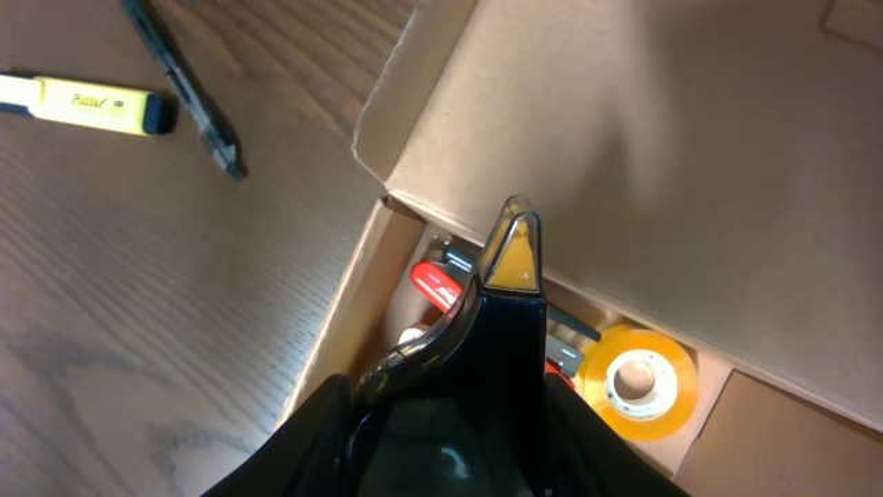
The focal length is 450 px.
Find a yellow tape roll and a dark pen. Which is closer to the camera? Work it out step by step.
Yellow tape roll: pixel (645, 414), depth ≈ 22.6 cm
Dark pen: pixel (215, 133), depth ≈ 25.9 cm
Depths: 22.6 < 25.9
Closer: yellow tape roll
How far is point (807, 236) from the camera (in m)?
0.143
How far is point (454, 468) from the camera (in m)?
0.078
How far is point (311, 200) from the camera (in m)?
0.261
